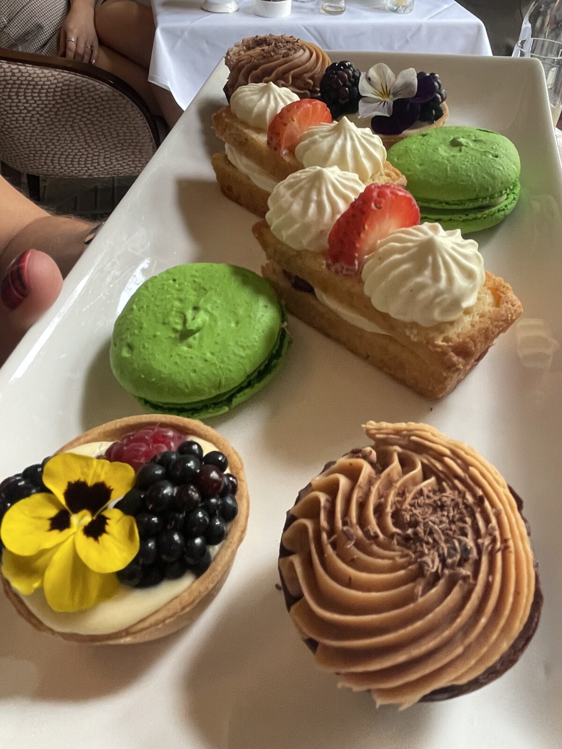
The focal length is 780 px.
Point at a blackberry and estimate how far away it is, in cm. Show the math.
Location: (175, 511)
Edge pixels: (126, 583), (218, 451)
Size in the image = sqrt((218 - 126)^2 + (583 - 451)^2) = 161 px
Physical size ≈ 3.0 cm
Depth = focal length * physical size / size in the image = 780 * 3.0 / 161 = 14.5 cm
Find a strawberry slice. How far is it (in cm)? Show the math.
Location: (369, 225)
Edge pixels: (326, 267), (406, 190)
Size in the image = sqrt((406 - 326)^2 + (267 - 190)^2) = 111 px
Physical size ≈ 2.7 cm
Depth = focal length * physical size / size in the image = 780 * 2.7 / 111 = 19.0 cm
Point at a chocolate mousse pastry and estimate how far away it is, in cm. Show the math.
Location: (411, 568)
Edge pixels: (366, 424), (452, 696)
Size in the image = sqrt((452 - 366)^2 + (696 - 424)^2) = 285 px
Physical size ≈ 5.1 cm
Depth = focal length * physical size / size in the image = 780 * 5.1 / 285 = 14.0 cm
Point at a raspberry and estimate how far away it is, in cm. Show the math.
Location: (144, 445)
Edge pixels: (104, 456), (184, 434)
Size in the image = sqrt((184 - 104)^2 + (456 - 434)^2) = 83 px
Physical size ≈ 1.7 cm
Depth = focal length * physical size / size in the image = 780 * 1.7 / 83 = 16.0 cm
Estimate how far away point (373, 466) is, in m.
0.15
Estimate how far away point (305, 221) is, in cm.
19.9
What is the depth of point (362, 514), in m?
0.15
